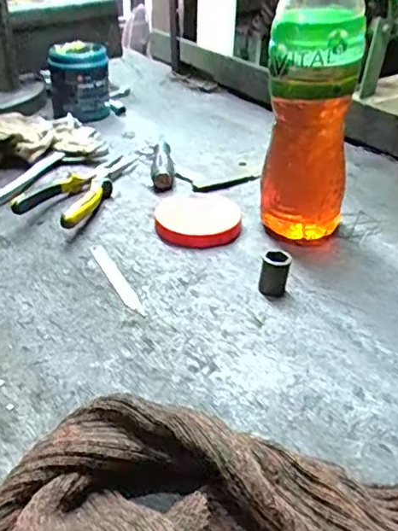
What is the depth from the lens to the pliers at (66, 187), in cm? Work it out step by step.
Opposite edges: (13, 213), (138, 159)
True size across the view ≈ 16.1 cm
Size in pixels = √((138 − 13)² + (213 − 159)²) = 136 px
Focal length ≈ 540 px
Distance from the camera = focal length × true size / size in pixels = 540 × 16.1 / 136 = 63.9 cm
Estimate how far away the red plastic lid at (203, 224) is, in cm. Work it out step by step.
Opposite edges: (154, 223), (241, 220)
True size across the view ≈ 9.2 cm
Size in pixels = √((241 − 154)² + (223 − 220)²) = 87 px
Distance from the camera = focal length × true size / size in pixels = 540 × 9.2 / 87 = 57.1 cm
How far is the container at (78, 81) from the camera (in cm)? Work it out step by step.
Opposite edges: (81, 41), (81, 122)
True size across the view ≈ 12.6 cm
Size in pixels = 122 − 41 = 81 px
Distance from the camera = focal length × true size / size in pixels = 540 × 12.6 / 81 = 84.0 cm
